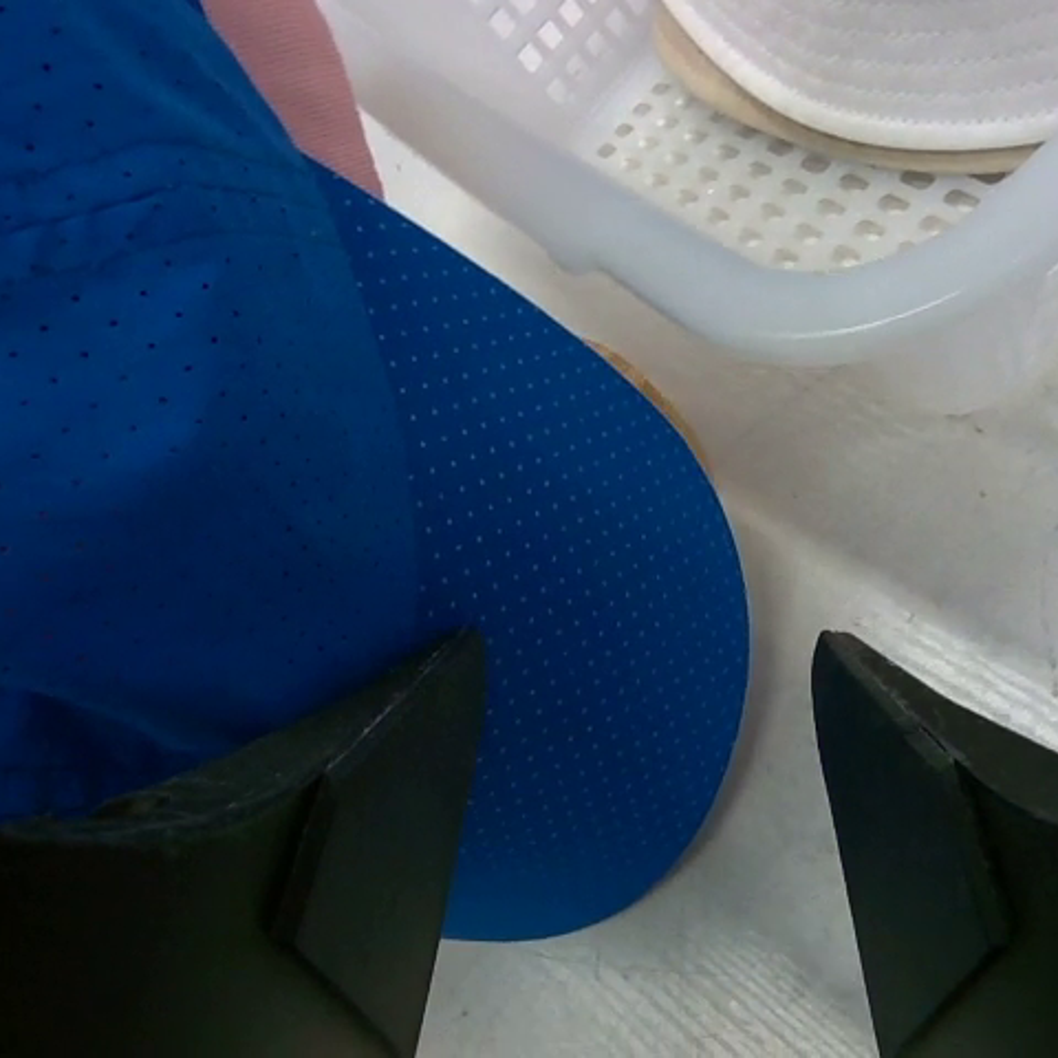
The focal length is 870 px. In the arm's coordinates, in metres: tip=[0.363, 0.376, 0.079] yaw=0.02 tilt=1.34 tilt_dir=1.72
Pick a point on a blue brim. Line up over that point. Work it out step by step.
Blue brim: at (587, 662)
Where the gripper would land: (688, 667)
Gap right in the picture ≈ -0.013 m
Gap up in the picture ≈ -0.001 m
Picture right, in the arm's axes = (cos(yaw), sin(yaw)) = (cos(0.02), sin(0.02)) = (1.000, 0.020)
Picture up, in the arm's axes = (-sin(yaw), cos(yaw)) = (-0.020, 1.000)
Move = gap right · picture right + gap up · picture up = -0.013 · (1.000, 0.020) + (-0.001) · (-0.020, 1.000) = (-0.013, -0.001) m
Goal = tip + move = (0.363, 0.376) + (-0.013, -0.001) = (0.350, 0.375) m
Distance to move = √((-0.013)² + (-0.001)²) = 0.013 m
Lined up before moving (within 0.02 m)? 0.013 < 0.02, so yes
